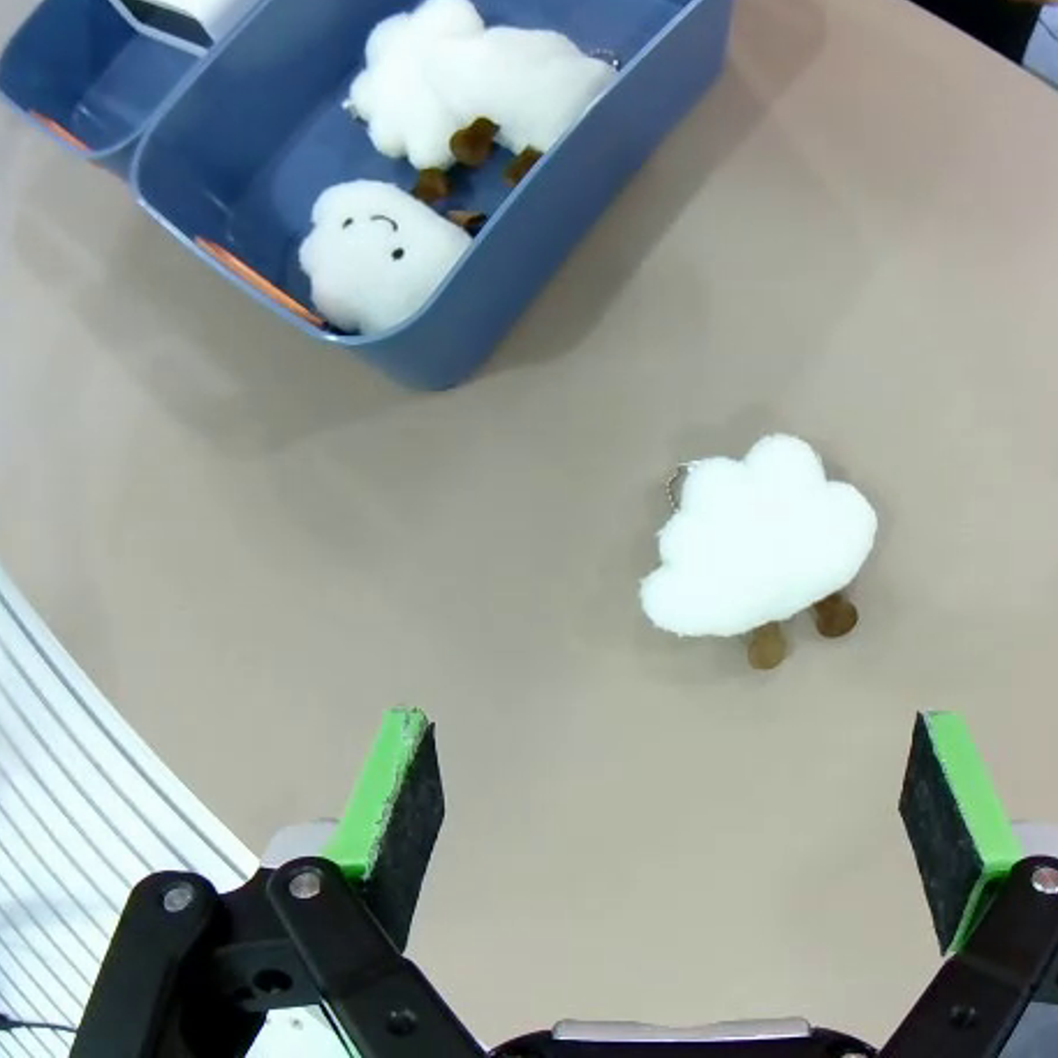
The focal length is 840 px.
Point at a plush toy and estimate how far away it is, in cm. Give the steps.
Pixel: (765, 540)
Edge pixels: (737, 634), (801, 440)
Apparent size = √((801 - 737)² + (634 - 440)²) = 204 px
Real size ≈ 8.6 cm
Depth = focal length × real size / apparent size = 840 × 8.6 / 204 = 35.4 cm
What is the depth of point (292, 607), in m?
0.392
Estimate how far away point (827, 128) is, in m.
0.409
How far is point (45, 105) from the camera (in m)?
0.409
